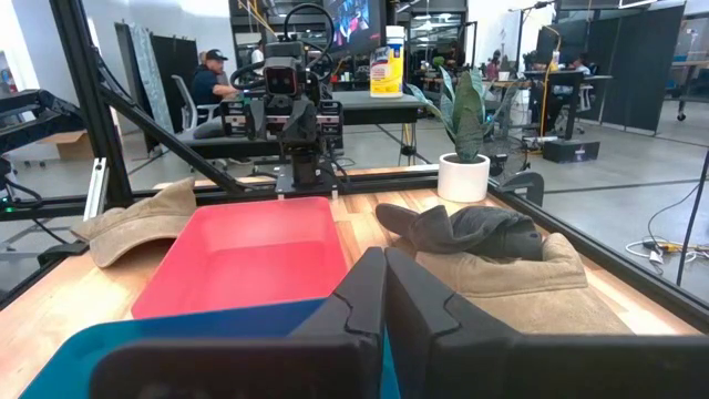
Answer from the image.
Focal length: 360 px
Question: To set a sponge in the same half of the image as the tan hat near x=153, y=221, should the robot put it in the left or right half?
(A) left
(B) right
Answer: A

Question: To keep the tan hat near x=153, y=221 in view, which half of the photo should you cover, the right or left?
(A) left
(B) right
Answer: B

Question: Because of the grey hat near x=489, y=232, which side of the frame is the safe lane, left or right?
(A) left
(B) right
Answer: A

